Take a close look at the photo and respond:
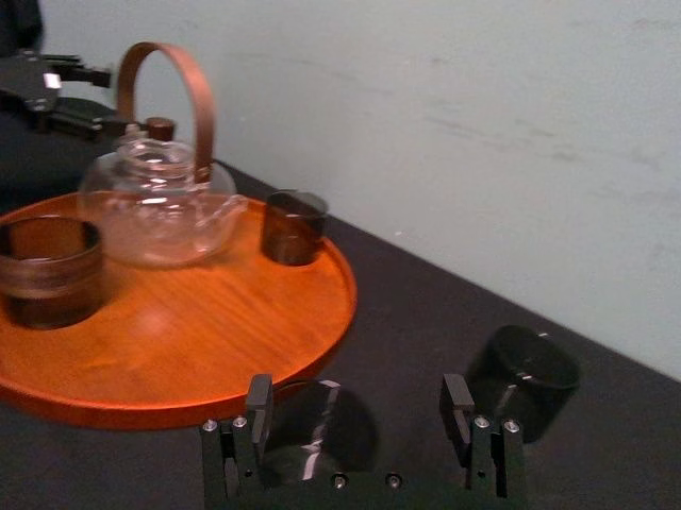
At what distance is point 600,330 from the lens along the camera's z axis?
46.2 centimetres

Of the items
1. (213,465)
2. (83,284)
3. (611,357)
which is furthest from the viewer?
(611,357)

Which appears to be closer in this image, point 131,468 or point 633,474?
point 131,468

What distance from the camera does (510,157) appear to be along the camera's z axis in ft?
1.503

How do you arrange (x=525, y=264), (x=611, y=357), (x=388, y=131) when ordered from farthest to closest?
(x=388, y=131) > (x=525, y=264) > (x=611, y=357)

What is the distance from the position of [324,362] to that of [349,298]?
0.091 m

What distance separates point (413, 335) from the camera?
0.392 m

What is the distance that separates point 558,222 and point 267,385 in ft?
1.308

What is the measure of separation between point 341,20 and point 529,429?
0.490 meters

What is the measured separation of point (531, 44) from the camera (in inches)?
16.36

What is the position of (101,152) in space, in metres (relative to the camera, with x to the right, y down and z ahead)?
(-0.350, -0.159, 0.603)

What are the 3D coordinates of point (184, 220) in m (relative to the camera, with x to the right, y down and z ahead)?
(-0.139, -0.036, 0.368)

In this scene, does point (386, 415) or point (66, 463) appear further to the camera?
point (386, 415)

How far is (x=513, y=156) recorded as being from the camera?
17.94 inches

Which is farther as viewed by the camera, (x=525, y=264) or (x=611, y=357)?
(x=525, y=264)

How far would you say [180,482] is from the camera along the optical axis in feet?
0.751

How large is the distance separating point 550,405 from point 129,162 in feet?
1.262

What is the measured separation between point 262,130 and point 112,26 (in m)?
0.386

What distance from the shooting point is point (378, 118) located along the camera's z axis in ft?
1.728

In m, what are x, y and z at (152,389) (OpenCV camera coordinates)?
(-0.125, 0.084, 0.273)

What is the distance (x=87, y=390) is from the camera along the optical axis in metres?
0.262

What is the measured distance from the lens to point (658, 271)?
41.7 centimetres

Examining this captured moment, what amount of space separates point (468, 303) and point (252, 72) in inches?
17.57
